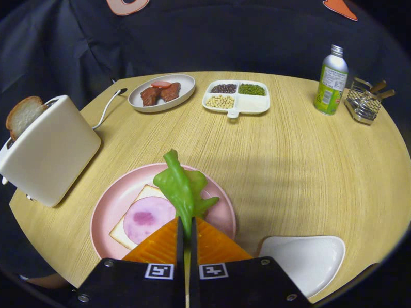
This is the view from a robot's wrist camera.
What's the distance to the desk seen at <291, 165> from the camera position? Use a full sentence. Measured from the camera, the desk seen at <291, 165> is 25.5 cm away.
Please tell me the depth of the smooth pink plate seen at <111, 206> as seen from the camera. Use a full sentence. In this image, the depth of the smooth pink plate seen at <111, 206> is roughly 22.3 cm.
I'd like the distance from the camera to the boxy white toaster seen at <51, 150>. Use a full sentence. The boxy white toaster seen at <51, 150> lies at roughly 21.3 cm from the camera.
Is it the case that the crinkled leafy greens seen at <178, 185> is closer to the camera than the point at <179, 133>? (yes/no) Yes.
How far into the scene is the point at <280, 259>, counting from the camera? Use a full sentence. The point at <280, 259> lies at roughly 15.6 cm from the camera.
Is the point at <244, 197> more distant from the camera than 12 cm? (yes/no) Yes.
